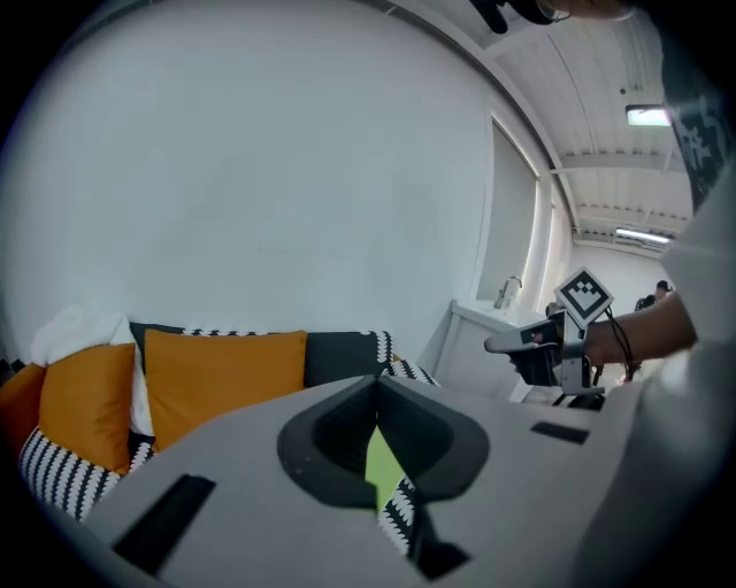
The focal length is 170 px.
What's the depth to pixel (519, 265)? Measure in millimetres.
1455 millimetres
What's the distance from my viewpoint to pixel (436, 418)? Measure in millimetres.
60 millimetres
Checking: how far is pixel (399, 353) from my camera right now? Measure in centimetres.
86.2 centimetres
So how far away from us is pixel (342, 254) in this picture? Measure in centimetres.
62.1 centimetres
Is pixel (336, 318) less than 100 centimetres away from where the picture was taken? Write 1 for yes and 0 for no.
1
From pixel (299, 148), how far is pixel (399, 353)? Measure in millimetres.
975 millimetres
